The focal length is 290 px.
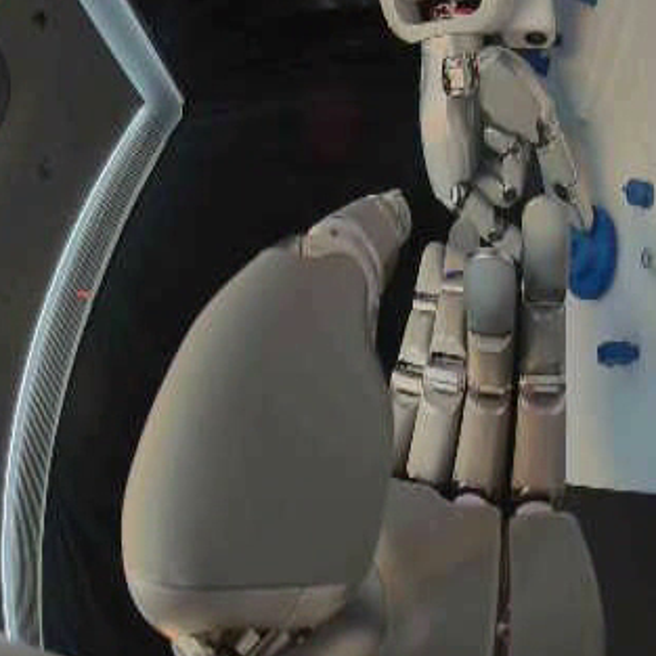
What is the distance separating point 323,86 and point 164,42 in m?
0.833

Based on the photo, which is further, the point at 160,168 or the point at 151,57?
the point at 160,168

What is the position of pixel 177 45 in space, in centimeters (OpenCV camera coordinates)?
(-77.4, -110.0, 102.4)

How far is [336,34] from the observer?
1.054 m

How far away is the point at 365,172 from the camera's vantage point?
96.1cm

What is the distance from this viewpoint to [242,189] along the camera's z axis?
1.080 metres

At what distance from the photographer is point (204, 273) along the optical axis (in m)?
1.049

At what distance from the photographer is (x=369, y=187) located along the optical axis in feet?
3.082

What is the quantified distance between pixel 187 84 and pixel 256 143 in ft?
1.986

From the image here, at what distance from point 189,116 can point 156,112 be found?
0.190 m

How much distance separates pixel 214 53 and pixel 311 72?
52.2 centimetres

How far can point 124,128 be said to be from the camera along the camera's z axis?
106.3 centimetres

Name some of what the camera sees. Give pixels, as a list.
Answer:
- gear (589, 252)

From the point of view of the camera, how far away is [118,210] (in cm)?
113.1

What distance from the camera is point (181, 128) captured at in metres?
1.271

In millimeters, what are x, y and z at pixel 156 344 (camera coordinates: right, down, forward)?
(-702, 60, 1051)
